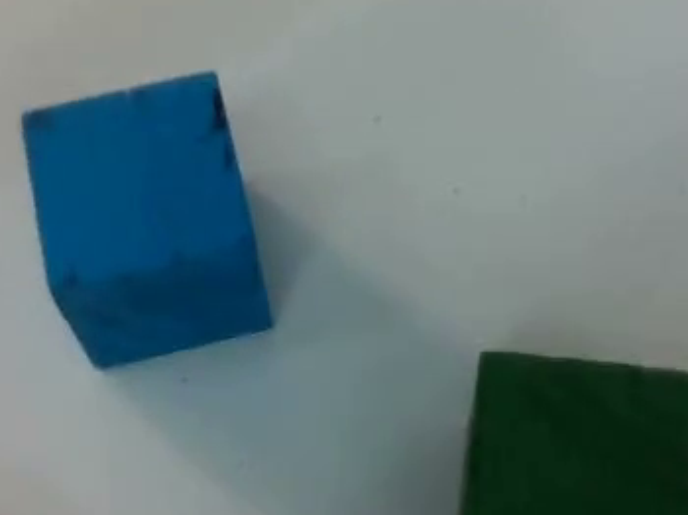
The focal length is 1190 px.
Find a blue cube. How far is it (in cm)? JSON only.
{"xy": [148, 221], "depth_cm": 27.2}
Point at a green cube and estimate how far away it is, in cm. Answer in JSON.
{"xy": [578, 492], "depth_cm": 24.5}
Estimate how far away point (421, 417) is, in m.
0.305
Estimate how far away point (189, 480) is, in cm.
30.0
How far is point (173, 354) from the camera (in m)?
0.313
